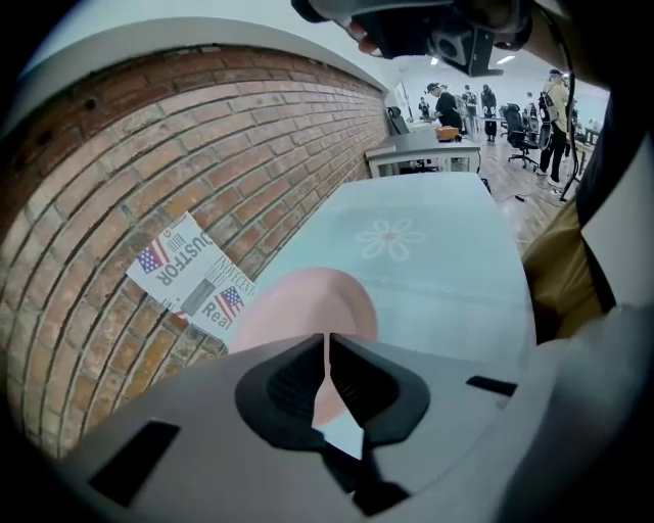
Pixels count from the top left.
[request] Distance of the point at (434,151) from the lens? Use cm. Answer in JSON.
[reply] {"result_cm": 89.8}
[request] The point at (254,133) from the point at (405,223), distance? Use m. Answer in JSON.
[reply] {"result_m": 0.575}
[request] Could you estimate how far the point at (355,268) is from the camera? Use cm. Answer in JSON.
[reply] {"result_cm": 36.5}
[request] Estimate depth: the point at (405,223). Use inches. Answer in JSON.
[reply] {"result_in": 16.1}
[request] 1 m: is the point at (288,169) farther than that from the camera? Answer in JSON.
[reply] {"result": false}
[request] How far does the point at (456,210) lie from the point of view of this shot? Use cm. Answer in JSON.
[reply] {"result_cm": 36.1}
